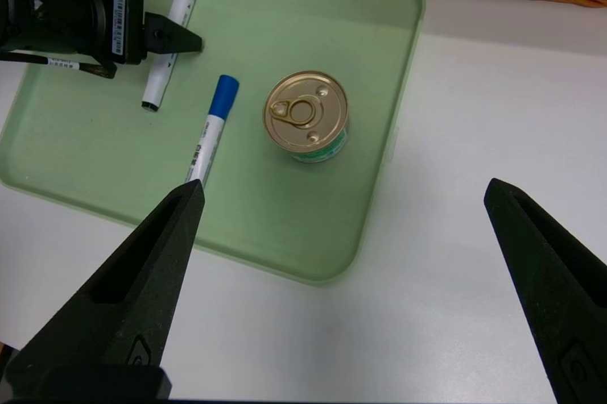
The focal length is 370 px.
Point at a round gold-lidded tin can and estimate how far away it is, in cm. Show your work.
Position in the image: (306, 105)
Edge pixels: (306, 71), (306, 162)
Size in pixels = 162 - 71 = 91 px
Real size ≈ 7.0 cm
Distance = focal length · real size / size in pixels = 370 · 7.0 / 91 = 28.5 cm
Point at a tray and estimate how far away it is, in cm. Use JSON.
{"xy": [94, 154], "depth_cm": 35.8}
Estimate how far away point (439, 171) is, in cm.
28.8
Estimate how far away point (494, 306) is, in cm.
26.5
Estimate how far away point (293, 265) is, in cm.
30.0
